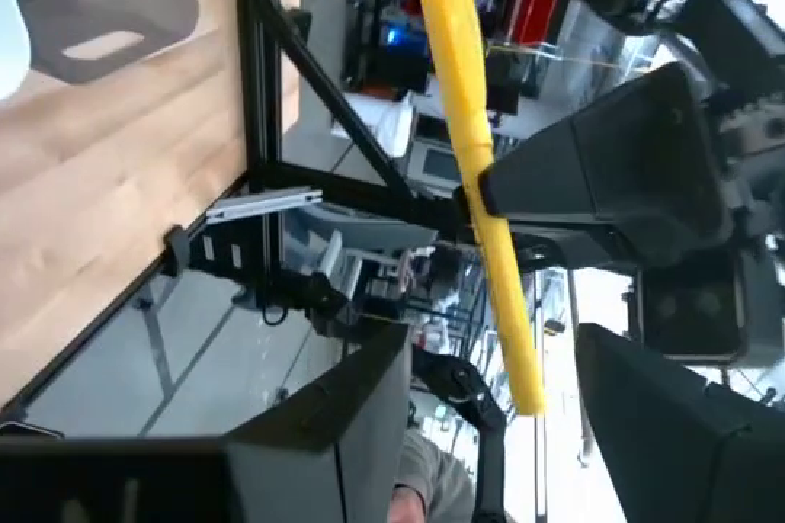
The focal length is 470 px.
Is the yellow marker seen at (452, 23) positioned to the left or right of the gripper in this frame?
left
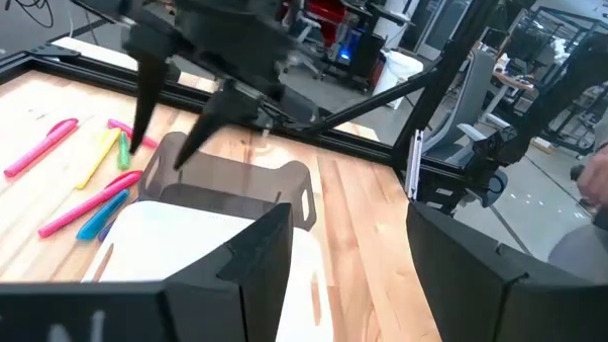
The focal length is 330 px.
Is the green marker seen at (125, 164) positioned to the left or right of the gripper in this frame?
left
